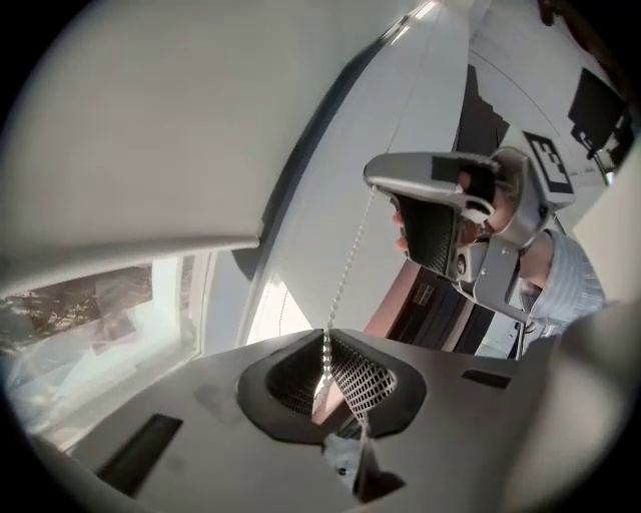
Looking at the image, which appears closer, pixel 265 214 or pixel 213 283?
pixel 265 214

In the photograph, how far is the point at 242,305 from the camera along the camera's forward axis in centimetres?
30.4

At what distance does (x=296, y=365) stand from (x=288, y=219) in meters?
0.259

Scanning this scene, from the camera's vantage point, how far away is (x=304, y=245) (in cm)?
29.0

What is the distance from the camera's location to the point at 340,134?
0.250 m

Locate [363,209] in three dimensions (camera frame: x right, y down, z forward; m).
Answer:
(0.073, -0.083, 0.262)

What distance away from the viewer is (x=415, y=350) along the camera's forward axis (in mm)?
63

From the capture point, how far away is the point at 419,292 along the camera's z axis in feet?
0.997

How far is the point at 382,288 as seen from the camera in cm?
27.2

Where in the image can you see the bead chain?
(346, 271)

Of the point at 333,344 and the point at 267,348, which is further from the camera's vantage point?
the point at 333,344

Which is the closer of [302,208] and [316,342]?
[316,342]

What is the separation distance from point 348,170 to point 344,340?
27.3cm

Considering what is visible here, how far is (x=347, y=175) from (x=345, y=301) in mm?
239

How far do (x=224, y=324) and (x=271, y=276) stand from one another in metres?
0.191

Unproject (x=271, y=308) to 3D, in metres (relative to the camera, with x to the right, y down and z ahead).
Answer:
(-0.114, 0.118, 0.320)

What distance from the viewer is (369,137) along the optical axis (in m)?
0.241

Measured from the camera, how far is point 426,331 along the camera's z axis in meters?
0.306
